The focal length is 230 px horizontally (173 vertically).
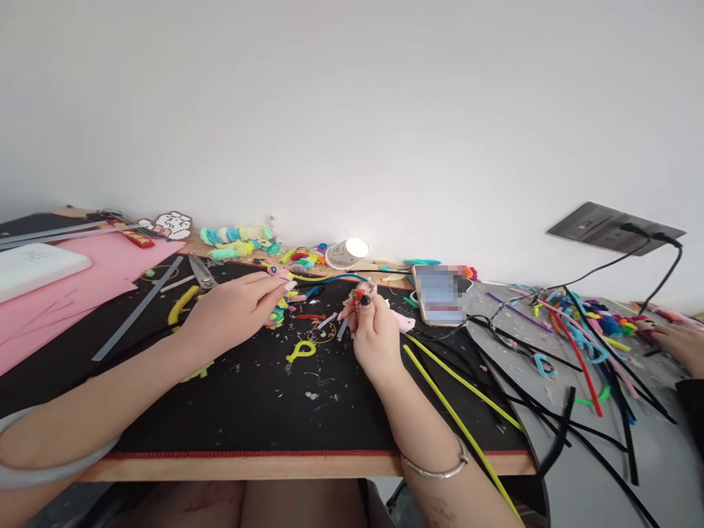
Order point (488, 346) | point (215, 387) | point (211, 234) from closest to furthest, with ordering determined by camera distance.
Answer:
point (215, 387) → point (488, 346) → point (211, 234)

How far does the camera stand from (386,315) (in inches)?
10.51

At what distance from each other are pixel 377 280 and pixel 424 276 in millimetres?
93

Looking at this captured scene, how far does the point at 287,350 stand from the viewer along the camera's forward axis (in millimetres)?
291

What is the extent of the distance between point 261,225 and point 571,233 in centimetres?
58.5

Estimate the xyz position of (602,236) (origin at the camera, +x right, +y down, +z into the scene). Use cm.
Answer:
(49.8, -7.2, 43.4)

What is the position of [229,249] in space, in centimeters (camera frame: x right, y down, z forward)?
(-20.0, -3.2, 39.1)

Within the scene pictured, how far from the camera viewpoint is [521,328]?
16.75 inches

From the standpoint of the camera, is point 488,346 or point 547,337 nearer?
point 488,346

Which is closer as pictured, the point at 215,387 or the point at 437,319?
the point at 215,387

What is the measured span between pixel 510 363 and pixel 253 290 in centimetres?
40.6

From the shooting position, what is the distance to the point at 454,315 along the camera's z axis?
0.387 m

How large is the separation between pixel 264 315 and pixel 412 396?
0.187 meters

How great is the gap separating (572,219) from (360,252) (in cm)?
39.7

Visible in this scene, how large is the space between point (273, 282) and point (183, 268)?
19.4 cm

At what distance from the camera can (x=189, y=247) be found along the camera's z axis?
1.344 ft

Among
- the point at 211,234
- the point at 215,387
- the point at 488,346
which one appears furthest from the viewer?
the point at 211,234

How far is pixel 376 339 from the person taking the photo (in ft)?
0.817

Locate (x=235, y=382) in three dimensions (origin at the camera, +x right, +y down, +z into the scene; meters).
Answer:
(-0.123, 0.169, 0.253)

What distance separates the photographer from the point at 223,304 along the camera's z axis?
0.221 m

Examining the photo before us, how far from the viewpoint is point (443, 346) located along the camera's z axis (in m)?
0.358

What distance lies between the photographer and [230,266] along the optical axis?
0.394m

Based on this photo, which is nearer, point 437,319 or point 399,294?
point 437,319
